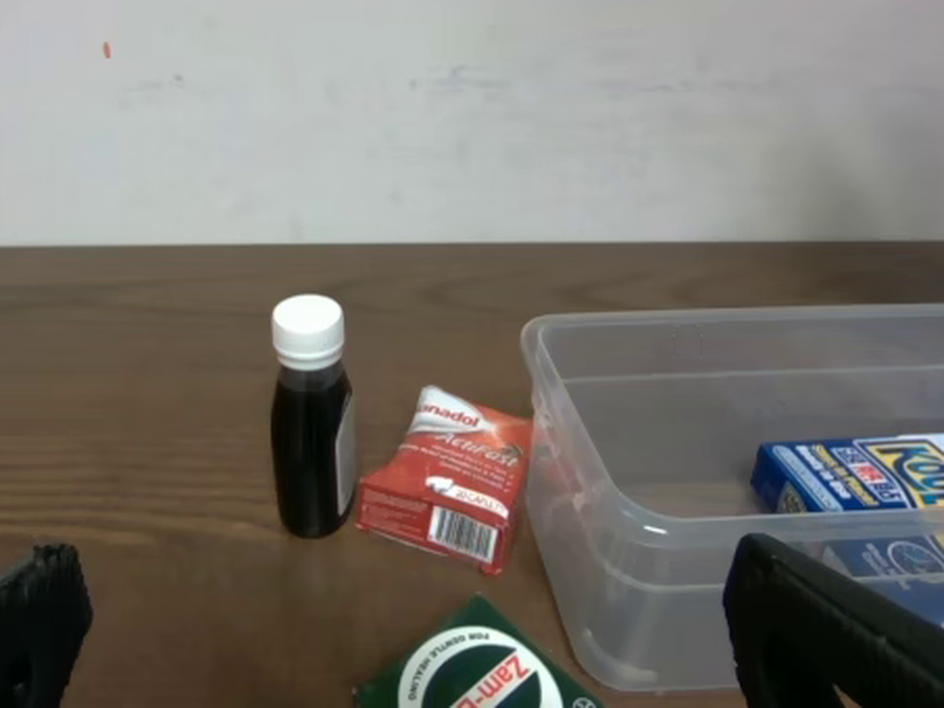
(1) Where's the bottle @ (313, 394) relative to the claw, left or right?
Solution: Left
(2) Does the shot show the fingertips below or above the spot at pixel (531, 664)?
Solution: Above
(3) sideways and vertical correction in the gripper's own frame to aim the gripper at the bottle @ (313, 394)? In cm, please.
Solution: Left 3.1 cm and down 7.5 cm
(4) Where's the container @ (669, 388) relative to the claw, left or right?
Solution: Right
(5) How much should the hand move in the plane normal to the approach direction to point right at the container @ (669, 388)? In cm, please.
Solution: Right 13.2 cm and down 9.1 cm
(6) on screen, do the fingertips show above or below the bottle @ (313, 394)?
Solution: Below
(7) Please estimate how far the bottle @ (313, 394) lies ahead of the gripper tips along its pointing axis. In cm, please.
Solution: 17.3 cm
